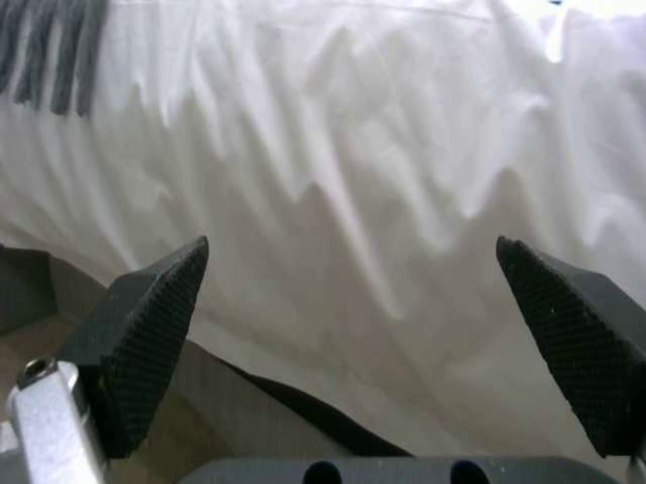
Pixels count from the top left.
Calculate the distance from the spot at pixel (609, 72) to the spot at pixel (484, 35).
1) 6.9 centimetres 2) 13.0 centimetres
1
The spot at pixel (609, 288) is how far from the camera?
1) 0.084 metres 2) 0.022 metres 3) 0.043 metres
1
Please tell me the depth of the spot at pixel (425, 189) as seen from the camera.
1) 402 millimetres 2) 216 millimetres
2
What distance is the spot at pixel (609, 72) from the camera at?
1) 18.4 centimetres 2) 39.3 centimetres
1
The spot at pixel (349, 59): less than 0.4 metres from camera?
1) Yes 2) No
1
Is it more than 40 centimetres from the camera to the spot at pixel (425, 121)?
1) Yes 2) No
2
